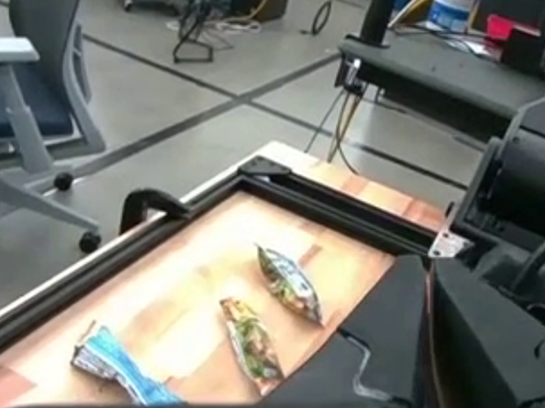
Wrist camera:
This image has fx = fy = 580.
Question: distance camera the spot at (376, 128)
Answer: It's roughly 3.39 m from the lens.

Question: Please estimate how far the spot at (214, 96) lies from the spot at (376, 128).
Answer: I get 0.94 m.

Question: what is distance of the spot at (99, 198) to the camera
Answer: Its depth is about 2.26 m.

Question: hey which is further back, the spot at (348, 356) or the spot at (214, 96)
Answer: It's the spot at (214, 96).

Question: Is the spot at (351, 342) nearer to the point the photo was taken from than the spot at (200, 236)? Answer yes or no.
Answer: yes

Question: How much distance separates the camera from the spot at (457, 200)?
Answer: 2.81 m, roughly.

